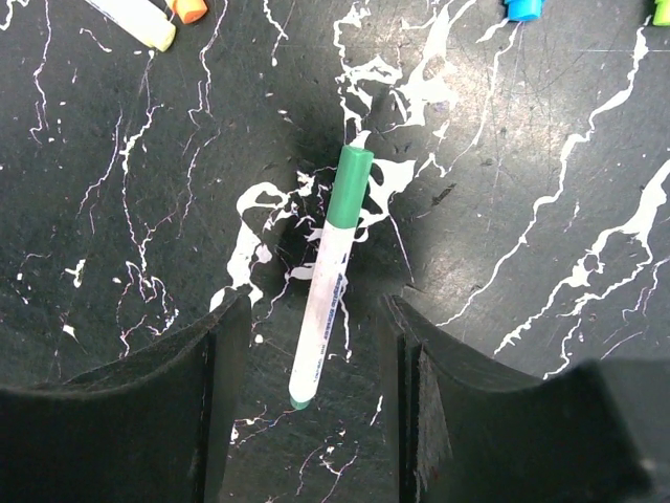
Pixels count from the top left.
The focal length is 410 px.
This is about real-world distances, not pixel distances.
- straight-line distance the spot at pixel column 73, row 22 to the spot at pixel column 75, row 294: 12 centimeters
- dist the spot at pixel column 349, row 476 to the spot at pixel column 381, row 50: 21 centimeters
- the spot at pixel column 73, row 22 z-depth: 15 centimeters
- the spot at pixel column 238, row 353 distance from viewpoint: 13 centimeters
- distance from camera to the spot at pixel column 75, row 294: 20 centimeters
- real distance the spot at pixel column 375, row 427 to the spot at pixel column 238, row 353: 11 centimeters
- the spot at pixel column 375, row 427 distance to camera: 21 centimeters
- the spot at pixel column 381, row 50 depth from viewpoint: 15 centimeters
